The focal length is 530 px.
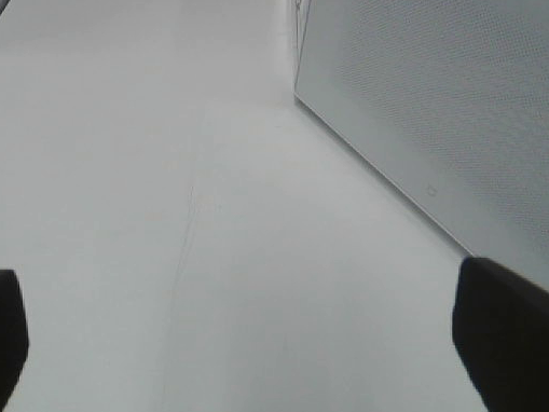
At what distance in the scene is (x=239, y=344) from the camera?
392mm

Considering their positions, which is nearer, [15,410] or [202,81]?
[15,410]

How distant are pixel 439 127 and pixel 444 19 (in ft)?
0.276

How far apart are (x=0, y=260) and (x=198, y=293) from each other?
0.522 ft

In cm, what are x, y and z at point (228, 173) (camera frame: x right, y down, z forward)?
(-4.4, -3.1, 49.7)

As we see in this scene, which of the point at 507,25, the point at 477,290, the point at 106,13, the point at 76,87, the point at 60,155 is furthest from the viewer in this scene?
the point at 106,13

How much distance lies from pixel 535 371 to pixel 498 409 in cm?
1.7

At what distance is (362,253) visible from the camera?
0.454 metres

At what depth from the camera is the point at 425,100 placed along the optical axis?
42.2 cm

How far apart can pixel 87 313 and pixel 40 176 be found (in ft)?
0.494

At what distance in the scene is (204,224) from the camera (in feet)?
1.497

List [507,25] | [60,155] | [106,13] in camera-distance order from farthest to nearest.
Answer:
[106,13] > [60,155] > [507,25]

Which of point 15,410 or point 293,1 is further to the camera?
point 293,1

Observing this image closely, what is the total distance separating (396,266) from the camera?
0.450m

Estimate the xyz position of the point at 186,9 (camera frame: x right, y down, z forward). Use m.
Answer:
(-0.114, -0.254, 0.669)

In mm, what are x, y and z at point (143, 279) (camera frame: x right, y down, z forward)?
(-102, 58, 417)

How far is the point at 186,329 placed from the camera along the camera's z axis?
0.395 metres

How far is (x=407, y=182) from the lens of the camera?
482 mm

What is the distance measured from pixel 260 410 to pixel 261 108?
1.011 ft

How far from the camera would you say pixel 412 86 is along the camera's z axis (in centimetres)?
42.6

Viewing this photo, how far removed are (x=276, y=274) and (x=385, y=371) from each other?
0.106 metres

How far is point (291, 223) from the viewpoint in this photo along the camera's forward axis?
467mm

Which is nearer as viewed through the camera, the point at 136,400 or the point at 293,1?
the point at 136,400
